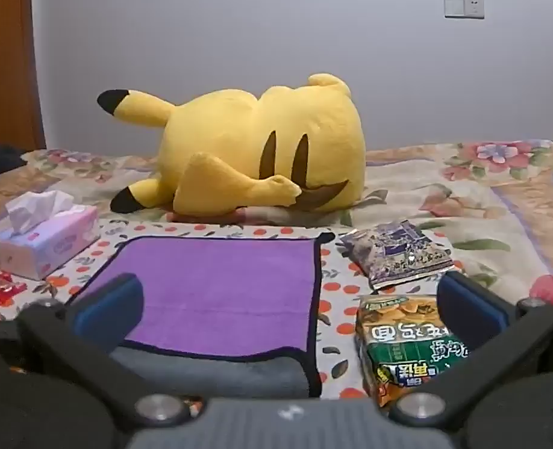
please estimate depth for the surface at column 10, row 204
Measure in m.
Around 0.526m
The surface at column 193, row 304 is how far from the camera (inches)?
Around 19.7in
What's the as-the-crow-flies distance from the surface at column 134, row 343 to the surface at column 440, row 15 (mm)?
Around 1675mm
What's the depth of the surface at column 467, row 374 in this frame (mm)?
Around 66mm
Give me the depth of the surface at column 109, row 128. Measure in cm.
Around 196.4cm
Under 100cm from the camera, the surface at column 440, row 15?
No
